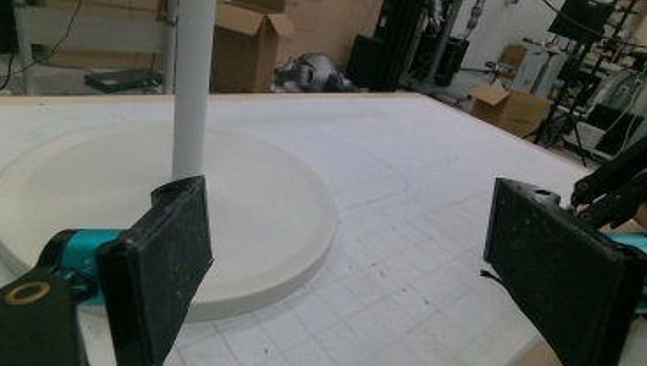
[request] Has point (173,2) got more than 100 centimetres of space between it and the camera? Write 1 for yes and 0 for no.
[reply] 1
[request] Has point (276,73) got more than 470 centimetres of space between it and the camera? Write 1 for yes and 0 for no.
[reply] 0
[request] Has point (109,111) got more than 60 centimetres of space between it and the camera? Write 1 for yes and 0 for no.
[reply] 0
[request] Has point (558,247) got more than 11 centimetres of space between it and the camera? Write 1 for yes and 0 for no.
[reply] 0
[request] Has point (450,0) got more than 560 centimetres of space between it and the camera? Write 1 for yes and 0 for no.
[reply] 0
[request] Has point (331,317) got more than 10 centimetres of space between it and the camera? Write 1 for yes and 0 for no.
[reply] 1
